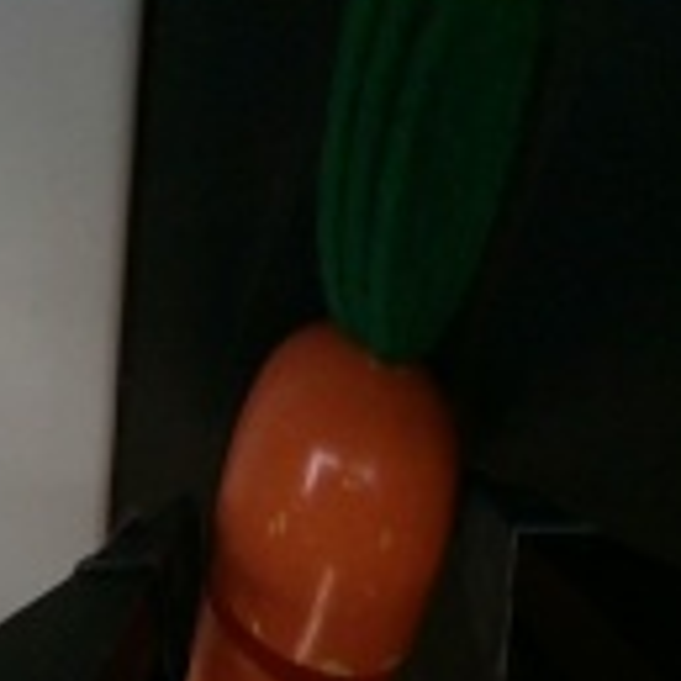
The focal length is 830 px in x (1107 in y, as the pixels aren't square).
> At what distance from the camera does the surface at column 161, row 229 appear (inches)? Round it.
5 in
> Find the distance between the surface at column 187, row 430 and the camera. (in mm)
134 mm
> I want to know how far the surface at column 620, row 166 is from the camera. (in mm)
117 mm
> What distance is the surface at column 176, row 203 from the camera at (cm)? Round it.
12 cm
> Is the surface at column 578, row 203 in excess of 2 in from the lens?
yes
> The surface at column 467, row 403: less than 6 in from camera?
yes
